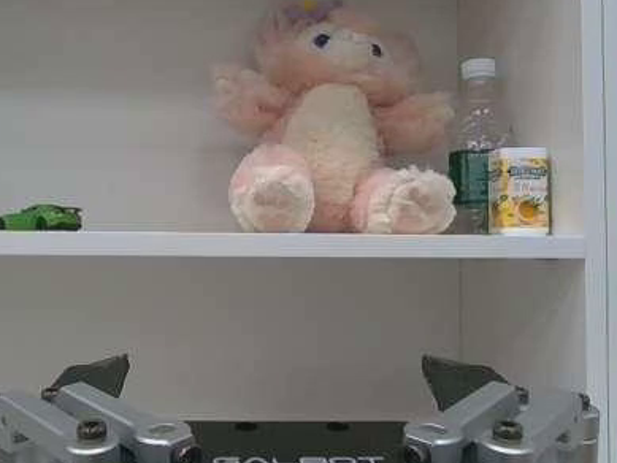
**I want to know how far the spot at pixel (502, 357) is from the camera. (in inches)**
Roughly 26.0 inches.

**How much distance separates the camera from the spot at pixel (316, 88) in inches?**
Roughly 24.7 inches.

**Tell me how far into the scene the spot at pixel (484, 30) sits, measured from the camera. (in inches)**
Roughly 27.6 inches.

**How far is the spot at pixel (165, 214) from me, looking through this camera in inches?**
Roughly 27.4 inches.

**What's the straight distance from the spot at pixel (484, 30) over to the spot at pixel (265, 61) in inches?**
Roughly 9.7 inches.

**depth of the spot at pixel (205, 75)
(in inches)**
Roughly 27.9 inches.

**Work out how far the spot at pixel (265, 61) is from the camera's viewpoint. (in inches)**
Roughly 25.8 inches.

